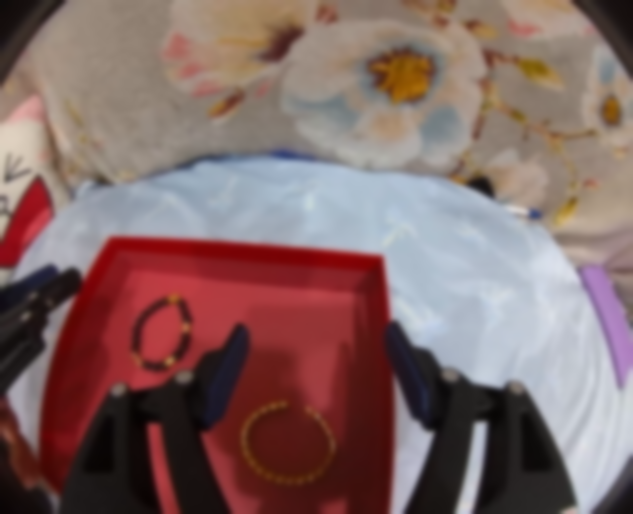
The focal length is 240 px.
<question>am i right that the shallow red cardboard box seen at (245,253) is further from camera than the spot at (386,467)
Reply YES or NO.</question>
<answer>YES</answer>
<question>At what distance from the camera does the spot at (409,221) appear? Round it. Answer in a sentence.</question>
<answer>Its depth is about 23 cm.</answer>
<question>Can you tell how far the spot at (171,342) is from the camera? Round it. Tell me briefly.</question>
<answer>About 16 cm.</answer>
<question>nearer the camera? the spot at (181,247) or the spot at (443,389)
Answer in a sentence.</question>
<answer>The closer one is the spot at (443,389).</answer>
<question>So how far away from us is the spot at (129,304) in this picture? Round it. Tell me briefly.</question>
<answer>Roughly 18 cm.</answer>
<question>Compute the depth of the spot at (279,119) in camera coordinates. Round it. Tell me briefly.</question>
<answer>Close to 25 cm.</answer>
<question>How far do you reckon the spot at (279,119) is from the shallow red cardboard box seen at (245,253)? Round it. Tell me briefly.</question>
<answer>18 cm</answer>
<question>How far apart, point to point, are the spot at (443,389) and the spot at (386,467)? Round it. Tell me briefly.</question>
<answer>Straight line: 6 cm.</answer>
